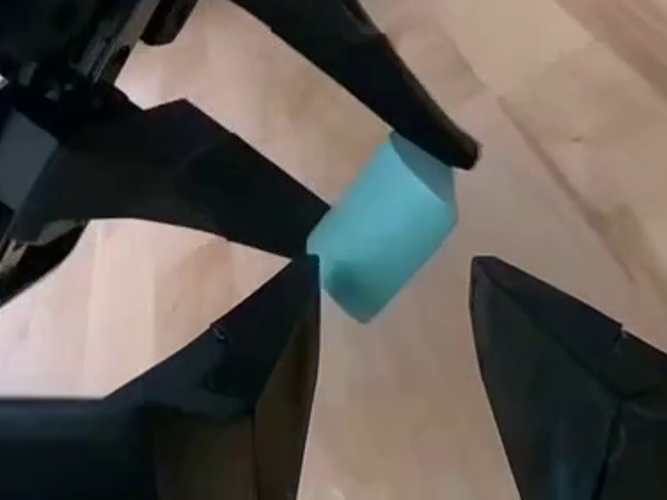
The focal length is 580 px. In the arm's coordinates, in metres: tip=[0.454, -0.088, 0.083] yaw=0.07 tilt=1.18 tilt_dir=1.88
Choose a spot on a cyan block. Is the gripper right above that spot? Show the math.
Cyan block: at (384, 229)
Going straight down, the gripper lands at: (530, 437)
Offset right in the picture ≈ 0.002 m
Offset up in the picture ≈ 0.009 m
Picture right, in the arm's axes = (cos(yaw), sin(yaw)) = (cos(0.07), sin(0.07)) = (0.998, 0.070)
Picture up, in the arm's axes = (-sin(yaw), cos(yaw)) = (-0.070, 0.998)
Move = offset right × picture right + offset up × picture up = 0.002 × (0.998, 0.070) + 0.009 × (-0.070, 0.998) = (0.001, 0.009) m
Target = tip + move = (0.454, -0.088) + (0.001, 0.009) = (0.455, -0.079) m
Length of the move = √(0.001² + 0.009²) = 0.009 m
Lined up (within 0.02 m)? 0.009 < 0.02, so yes
